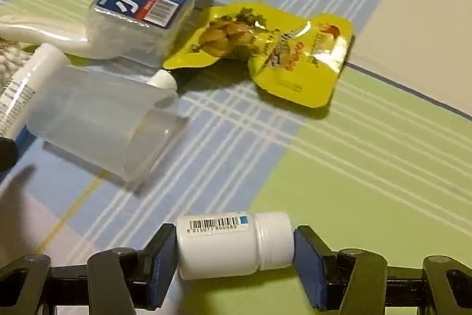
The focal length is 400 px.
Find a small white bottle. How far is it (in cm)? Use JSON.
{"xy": [223, 245], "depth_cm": 13.3}
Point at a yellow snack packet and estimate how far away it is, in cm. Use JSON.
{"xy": [294, 55], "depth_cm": 23.7}
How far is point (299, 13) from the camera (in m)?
0.264
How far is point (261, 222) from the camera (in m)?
0.138
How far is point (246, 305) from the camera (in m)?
0.160
